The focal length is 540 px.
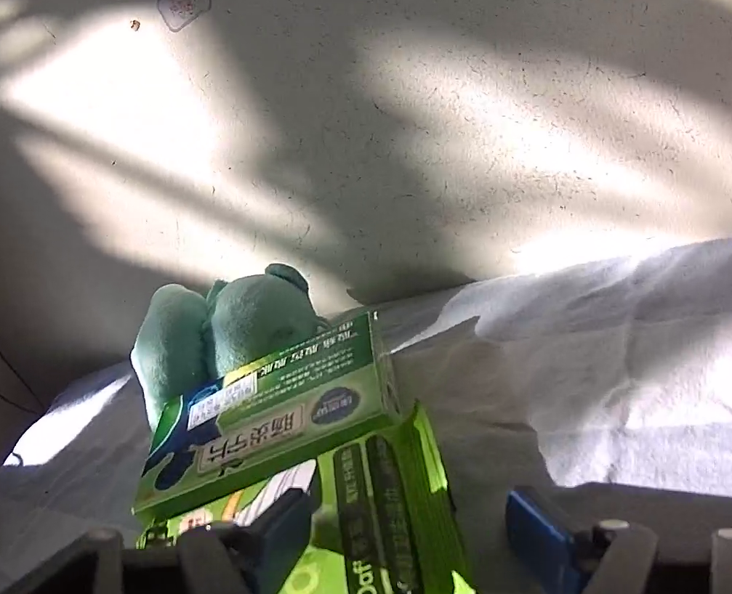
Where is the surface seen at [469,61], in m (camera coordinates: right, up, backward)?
(0.045, 0.111, -0.233)

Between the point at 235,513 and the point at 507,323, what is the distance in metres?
0.148

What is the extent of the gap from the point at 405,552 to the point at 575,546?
0.063 m

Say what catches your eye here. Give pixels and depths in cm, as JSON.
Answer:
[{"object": "green packet", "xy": [395, 529], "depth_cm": 14.5}, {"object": "green carton", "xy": [286, 428], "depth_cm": 20.8}, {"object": "bed", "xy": [730, 377], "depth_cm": 15.4}, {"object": "teal plush toy", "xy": [228, 326], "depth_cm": 27.6}]

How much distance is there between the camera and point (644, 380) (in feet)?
0.573

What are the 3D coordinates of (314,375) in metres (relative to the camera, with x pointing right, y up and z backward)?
(-0.023, -0.034, -0.233)

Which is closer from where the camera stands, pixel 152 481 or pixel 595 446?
pixel 595 446

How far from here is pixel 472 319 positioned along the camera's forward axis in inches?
10.42

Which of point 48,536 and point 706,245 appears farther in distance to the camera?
point 48,536

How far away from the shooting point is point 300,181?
1.013 feet

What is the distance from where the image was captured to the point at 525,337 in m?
0.232

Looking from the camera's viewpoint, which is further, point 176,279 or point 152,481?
point 176,279

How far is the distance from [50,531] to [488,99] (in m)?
0.371

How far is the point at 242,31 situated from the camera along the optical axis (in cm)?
26.0

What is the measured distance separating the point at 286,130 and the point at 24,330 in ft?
1.505

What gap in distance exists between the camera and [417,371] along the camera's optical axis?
25.0 centimetres

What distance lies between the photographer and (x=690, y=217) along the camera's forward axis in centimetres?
23.3

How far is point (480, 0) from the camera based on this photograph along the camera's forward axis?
212 millimetres
